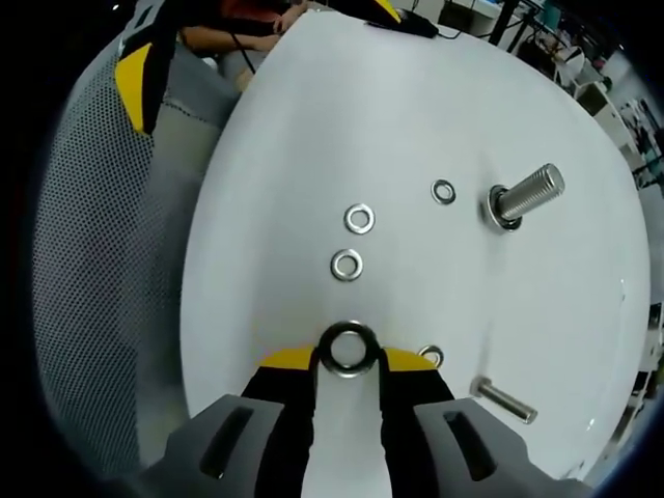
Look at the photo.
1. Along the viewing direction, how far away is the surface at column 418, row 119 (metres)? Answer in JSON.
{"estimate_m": 0.149}
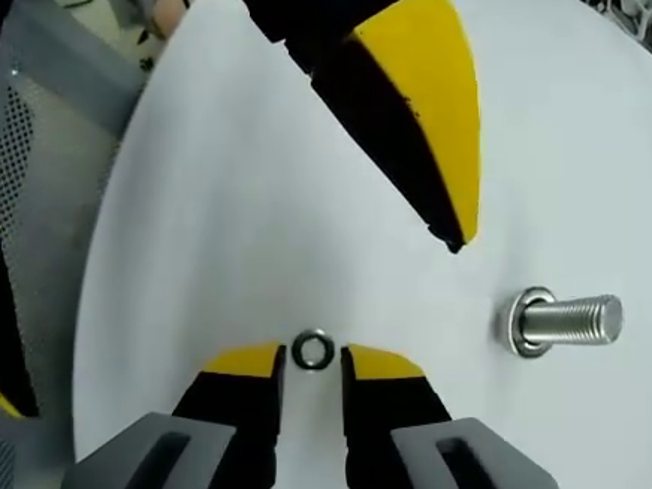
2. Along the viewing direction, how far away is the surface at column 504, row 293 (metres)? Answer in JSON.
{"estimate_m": 0.145}
